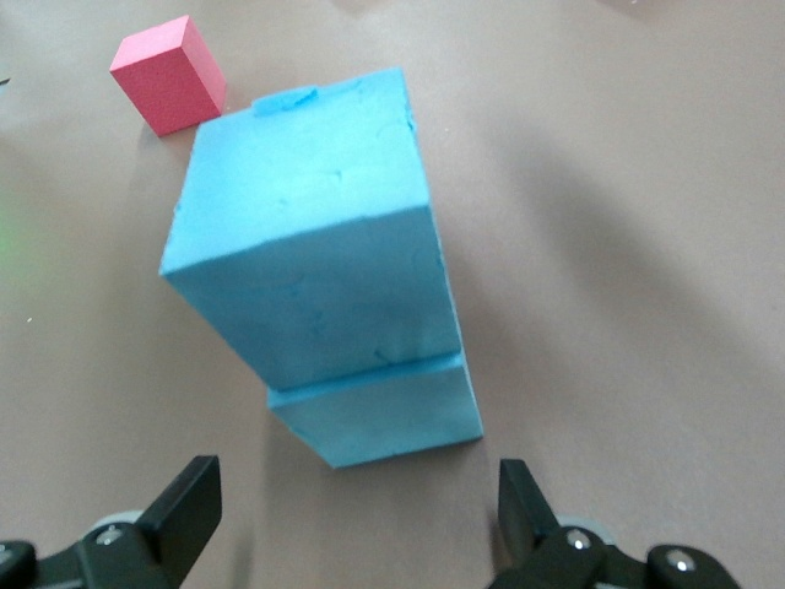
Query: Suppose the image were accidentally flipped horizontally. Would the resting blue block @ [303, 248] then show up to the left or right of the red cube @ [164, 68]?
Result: left
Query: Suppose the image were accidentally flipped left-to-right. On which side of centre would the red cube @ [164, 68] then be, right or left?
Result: right
